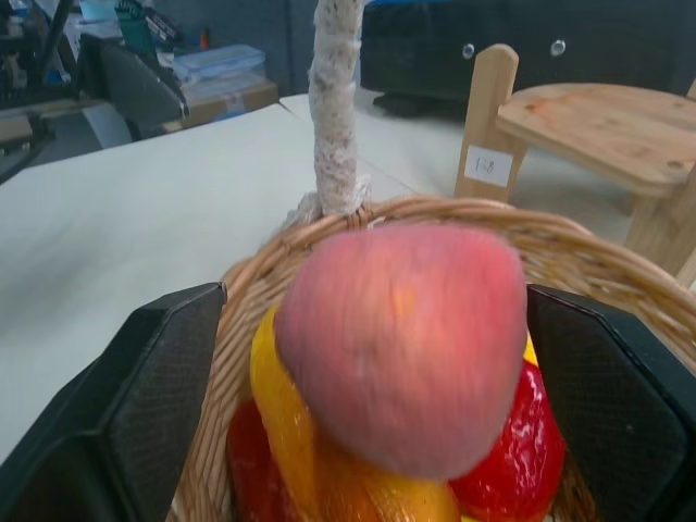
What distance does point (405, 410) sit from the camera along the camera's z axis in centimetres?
7.7

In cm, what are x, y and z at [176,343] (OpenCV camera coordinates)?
(-2.9, 1.4, 7.4)

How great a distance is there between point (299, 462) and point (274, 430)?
0.048 feet

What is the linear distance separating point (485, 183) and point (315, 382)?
1.144 feet

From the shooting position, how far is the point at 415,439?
76 millimetres

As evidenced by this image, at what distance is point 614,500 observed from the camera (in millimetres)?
66

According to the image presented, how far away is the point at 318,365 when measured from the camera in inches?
3.06

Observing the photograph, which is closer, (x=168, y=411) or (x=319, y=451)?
(x=168, y=411)

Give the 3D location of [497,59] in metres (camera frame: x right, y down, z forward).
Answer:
(0.122, -0.158, 0.335)

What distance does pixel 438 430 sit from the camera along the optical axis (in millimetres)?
77

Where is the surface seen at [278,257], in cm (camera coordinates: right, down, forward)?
(-2.7, -0.1, 18.4)

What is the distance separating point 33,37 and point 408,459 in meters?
0.209

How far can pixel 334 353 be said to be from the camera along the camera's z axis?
0.250 feet

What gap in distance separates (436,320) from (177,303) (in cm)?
4.7

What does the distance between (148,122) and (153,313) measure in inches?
5.25

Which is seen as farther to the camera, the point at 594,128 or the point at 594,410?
the point at 594,128

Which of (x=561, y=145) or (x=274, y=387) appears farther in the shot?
(x=561, y=145)

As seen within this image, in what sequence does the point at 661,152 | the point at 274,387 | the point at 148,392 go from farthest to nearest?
the point at 661,152 > the point at 274,387 > the point at 148,392

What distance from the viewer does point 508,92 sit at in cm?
34.9

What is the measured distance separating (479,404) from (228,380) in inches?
4.65

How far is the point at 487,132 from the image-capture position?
36.5cm

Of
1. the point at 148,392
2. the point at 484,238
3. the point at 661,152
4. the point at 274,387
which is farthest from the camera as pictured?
the point at 661,152

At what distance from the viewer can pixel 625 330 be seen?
0.229 ft
